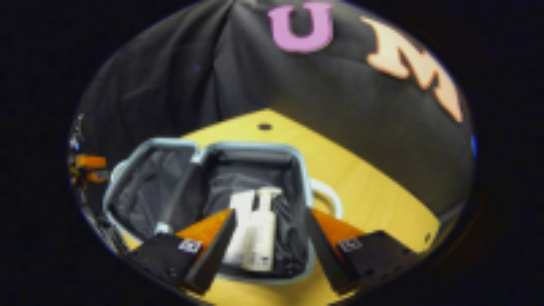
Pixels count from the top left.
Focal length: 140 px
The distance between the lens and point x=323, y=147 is 44.1 centimeters.
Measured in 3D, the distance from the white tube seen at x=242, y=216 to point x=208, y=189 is 11.0 centimeters.
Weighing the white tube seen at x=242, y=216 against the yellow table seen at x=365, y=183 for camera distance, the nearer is the white tube.
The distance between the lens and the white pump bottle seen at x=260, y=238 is 16.9 centimeters.
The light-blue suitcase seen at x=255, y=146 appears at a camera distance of 30.2 centimeters.
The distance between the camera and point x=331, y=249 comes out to 6.2 centimeters.
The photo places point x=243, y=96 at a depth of 72.7 centimeters.
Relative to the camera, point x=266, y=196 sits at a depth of 24.7 centimeters.
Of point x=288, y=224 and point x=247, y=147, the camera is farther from point x=247, y=147.
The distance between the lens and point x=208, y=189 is 26.6 centimeters.
